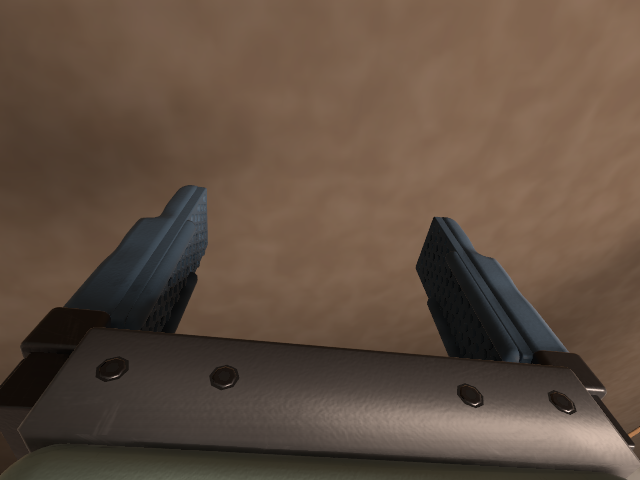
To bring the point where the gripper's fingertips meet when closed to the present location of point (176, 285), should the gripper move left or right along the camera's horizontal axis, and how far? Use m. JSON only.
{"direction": "left", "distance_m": 0.046}

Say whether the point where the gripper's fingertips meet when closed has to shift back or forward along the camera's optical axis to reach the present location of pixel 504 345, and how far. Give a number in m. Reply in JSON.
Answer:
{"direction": "back", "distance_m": 0.062}

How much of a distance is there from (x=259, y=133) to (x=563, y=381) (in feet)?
1.049

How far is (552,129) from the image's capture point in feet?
1.344

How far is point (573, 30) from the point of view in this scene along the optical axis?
1.108 feet

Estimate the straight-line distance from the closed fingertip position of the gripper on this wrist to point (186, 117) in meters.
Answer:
0.229

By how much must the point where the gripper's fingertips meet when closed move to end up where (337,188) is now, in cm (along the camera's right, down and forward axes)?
(2.0, -5.5, 24.8)

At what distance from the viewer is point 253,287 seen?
0.481 m

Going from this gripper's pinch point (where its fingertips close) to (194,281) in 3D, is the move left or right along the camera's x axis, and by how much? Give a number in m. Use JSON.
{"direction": "left", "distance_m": 0.045}

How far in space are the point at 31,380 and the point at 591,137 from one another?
551 millimetres

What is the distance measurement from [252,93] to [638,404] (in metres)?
1.803

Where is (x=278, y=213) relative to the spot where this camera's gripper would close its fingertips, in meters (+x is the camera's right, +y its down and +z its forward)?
(-0.048, -0.027, 0.254)

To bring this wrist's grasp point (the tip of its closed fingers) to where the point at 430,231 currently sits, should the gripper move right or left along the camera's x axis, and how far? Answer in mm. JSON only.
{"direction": "right", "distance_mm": 48}

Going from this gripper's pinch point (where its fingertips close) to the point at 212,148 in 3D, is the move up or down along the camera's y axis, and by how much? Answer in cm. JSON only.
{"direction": "up", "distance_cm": 8.4}

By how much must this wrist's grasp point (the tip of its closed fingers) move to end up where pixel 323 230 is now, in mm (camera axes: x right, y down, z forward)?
(5, -8, 286)

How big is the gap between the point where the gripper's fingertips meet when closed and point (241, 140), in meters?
0.223

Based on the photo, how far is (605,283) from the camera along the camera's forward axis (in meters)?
0.674

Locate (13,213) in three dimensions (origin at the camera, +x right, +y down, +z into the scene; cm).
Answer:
(-29.8, -2.6, 34.3)

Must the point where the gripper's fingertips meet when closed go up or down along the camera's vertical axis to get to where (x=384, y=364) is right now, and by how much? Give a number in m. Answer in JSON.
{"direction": "down", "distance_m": 0.027}

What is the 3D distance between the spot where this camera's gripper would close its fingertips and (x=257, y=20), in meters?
0.218
